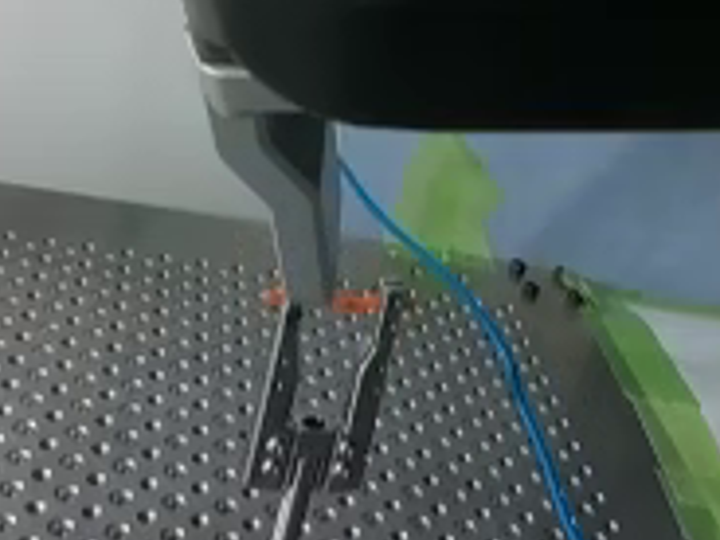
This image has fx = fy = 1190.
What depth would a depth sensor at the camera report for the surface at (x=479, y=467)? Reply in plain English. The camera is 540 millimeters from the surface at (x=479, y=467).
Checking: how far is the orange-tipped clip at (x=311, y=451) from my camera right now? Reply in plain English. The camera is 319 millimeters from the orange-tipped clip at (x=311, y=451).
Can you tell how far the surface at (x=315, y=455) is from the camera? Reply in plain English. That's 320 millimeters.
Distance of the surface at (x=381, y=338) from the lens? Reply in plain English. The depth is 306 millimeters.
